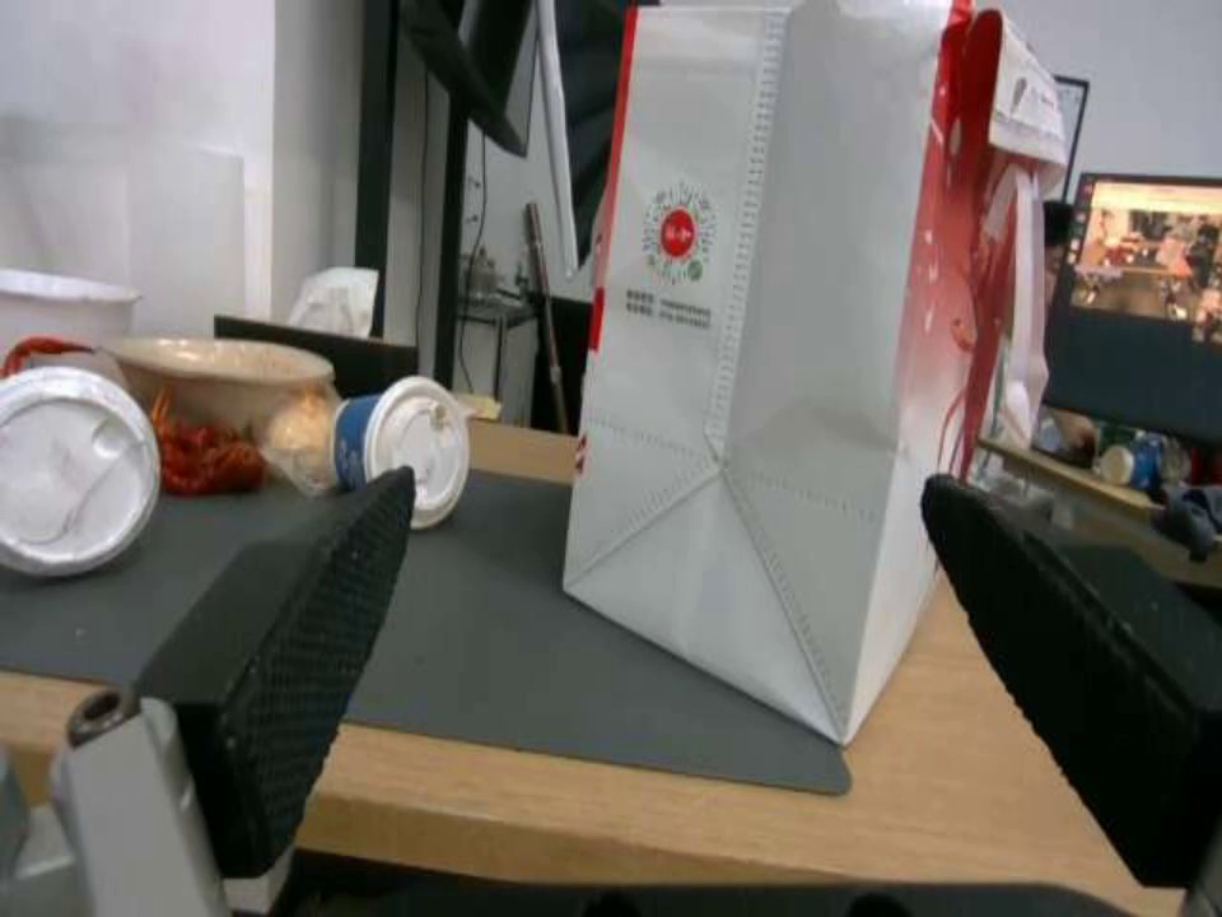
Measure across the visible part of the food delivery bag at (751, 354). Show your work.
True size ~ 28.9 cm
Edge pixels: (591, 337), (1042, 386)
Size in pixels = sqrt((1042 - 591)**2 + (386 - 337)**2) = 454 px
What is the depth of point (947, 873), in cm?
23.9
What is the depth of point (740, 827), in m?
0.244
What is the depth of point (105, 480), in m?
0.335
